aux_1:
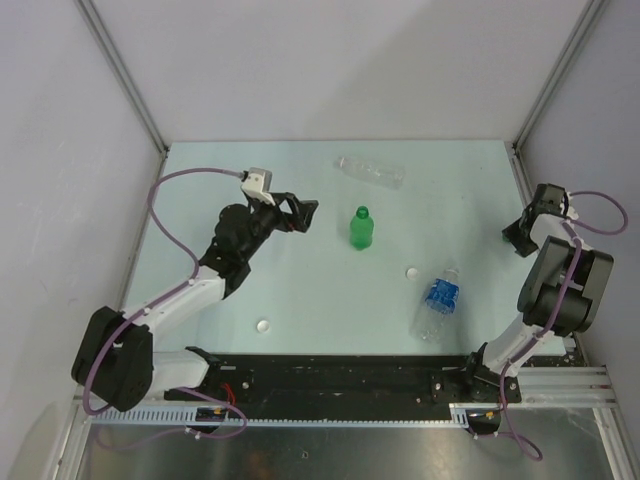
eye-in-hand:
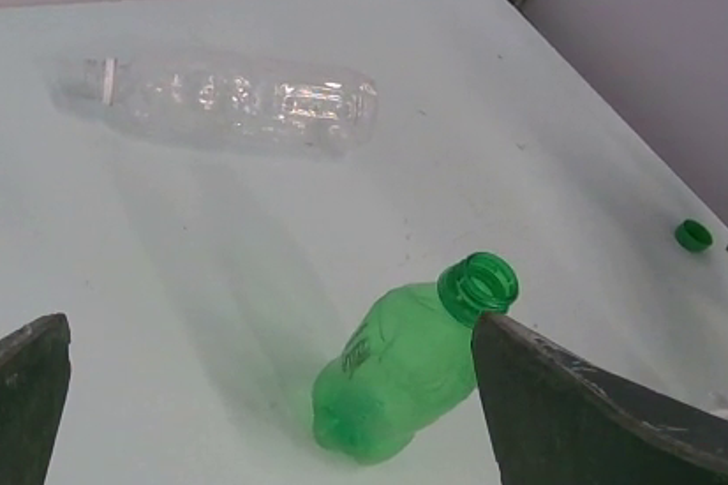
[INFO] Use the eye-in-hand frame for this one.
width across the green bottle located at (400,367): 5.8 cm
